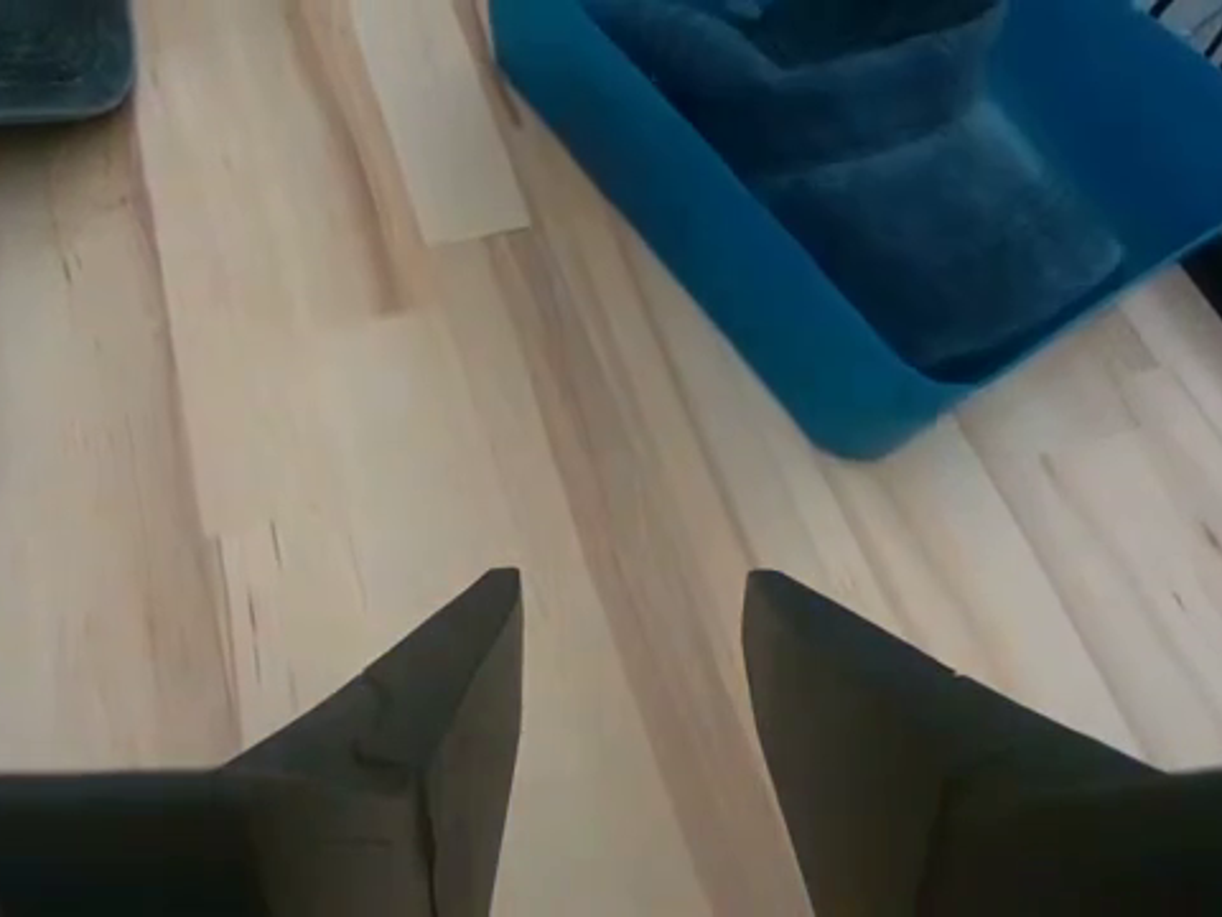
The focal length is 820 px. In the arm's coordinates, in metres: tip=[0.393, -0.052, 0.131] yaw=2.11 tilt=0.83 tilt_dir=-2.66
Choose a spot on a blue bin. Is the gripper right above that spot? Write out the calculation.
Blue bin: pixel (1139, 118)
Spot straight below the gripper: (573, 749)
Gap right in the picture ≈ 0.214 m
Gap up in the picture ≈ 0.225 m
Picture right, in the arm's axes = (cos(yaw), sin(yaw)) = (cos(2.11), sin(2.11)) = (-0.513, 0.858)
Picture up, in the arm's axes = (-sin(yaw), cos(yaw)) = (-0.858, -0.513)
Move = gap right * picture right + gap up * picture up = 0.214 * (-0.513, 0.858) + 0.225 * (-0.858, -0.513) = (-0.303, 0.068) m
New position = tip + move = (0.393, -0.052) + (-0.303, 0.068) = (0.090, 0.016) m
Distance to move = sqrt((-0.303)^2 + 0.068^2) = 0.311 m
Lined up (within 0.02 m)? 0.311 >= 0.02, so no
